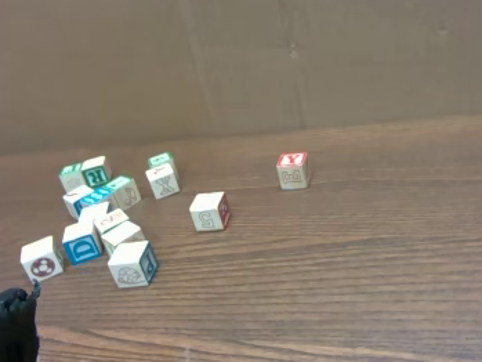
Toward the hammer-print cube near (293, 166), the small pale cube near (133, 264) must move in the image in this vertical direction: up.
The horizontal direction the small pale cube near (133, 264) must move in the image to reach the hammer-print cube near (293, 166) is right.
